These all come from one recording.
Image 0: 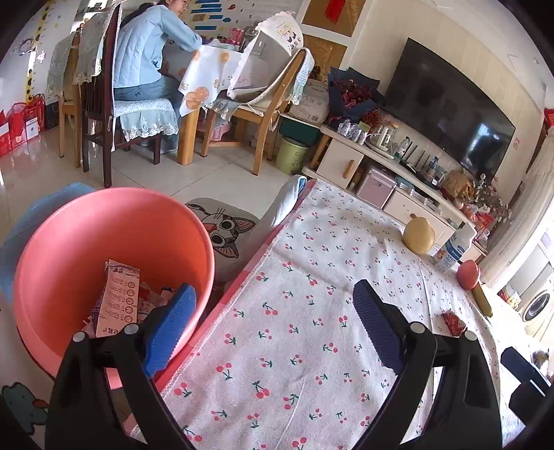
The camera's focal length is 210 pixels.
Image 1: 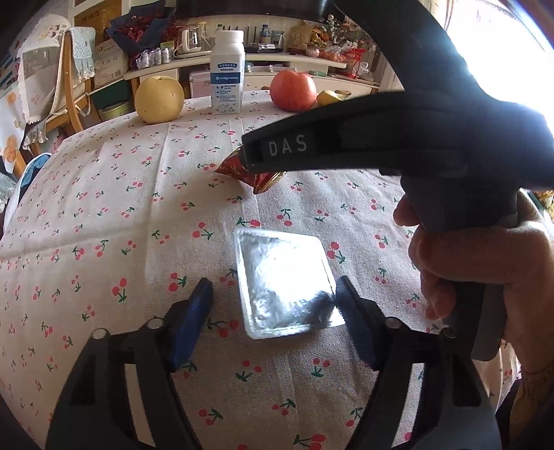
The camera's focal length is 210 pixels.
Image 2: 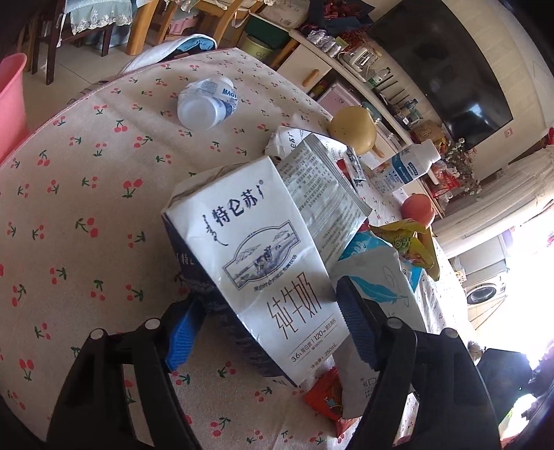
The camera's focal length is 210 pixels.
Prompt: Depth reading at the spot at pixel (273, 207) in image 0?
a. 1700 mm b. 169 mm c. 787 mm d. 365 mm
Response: d.

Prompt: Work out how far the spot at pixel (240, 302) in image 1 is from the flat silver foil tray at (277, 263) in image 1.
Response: 32 mm

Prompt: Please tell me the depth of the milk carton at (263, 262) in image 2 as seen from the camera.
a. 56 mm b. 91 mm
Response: b.

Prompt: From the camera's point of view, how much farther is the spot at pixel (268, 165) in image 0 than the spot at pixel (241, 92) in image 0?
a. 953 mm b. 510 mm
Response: b.

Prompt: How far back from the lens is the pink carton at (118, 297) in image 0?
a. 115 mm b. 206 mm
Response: b.

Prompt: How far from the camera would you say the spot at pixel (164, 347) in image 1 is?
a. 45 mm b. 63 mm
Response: b.

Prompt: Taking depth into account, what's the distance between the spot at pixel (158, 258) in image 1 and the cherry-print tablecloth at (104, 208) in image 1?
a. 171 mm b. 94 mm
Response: b.

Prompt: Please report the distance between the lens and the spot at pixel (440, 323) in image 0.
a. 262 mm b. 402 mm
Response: a.

